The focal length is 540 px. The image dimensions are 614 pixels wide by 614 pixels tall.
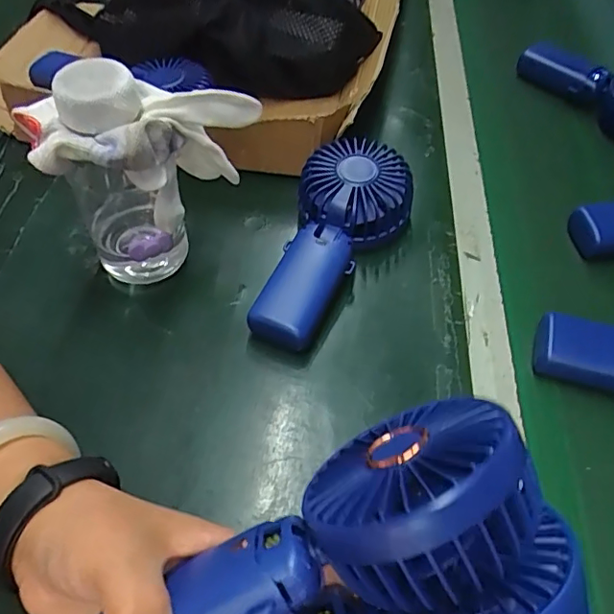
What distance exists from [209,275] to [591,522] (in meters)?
0.296

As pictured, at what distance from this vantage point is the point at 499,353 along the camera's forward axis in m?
0.373

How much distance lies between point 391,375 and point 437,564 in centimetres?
18.1

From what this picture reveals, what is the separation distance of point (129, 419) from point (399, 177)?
25.2cm

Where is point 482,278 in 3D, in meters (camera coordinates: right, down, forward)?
(0.133, -0.022, 0.408)

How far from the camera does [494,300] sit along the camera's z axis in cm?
39.9

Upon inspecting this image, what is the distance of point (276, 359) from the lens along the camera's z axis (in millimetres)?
362

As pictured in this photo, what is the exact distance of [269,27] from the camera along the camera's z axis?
0.491 m

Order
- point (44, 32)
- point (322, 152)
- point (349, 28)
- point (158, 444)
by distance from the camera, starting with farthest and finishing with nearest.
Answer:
point (44, 32)
point (349, 28)
point (322, 152)
point (158, 444)

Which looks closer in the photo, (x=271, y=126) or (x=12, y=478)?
(x=12, y=478)

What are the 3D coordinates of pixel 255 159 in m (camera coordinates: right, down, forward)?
(-0.043, -0.124, 0.449)

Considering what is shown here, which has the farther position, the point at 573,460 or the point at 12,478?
the point at 573,460

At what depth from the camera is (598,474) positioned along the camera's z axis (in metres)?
0.332

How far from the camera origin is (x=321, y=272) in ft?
1.187

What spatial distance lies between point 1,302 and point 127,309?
0.091 m

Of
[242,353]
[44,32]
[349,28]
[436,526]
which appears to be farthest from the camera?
[44,32]

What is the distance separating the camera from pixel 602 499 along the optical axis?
1.061 feet

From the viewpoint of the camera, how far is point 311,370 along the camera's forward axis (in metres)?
0.357

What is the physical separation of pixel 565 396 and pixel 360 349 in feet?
0.462

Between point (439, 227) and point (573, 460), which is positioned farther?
point (439, 227)

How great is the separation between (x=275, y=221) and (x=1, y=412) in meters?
0.238

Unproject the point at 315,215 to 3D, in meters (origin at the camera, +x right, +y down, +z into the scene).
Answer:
(0.006, -0.069, 0.403)

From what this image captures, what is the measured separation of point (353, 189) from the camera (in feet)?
1.293
